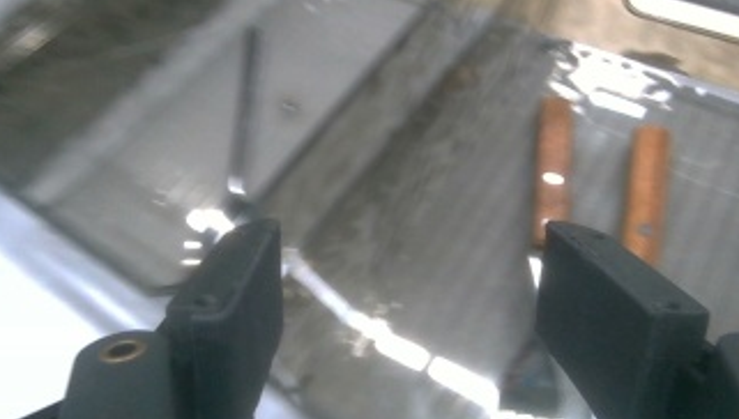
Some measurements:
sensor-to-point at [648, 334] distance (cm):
7
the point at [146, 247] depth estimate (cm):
25
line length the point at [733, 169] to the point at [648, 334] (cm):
23
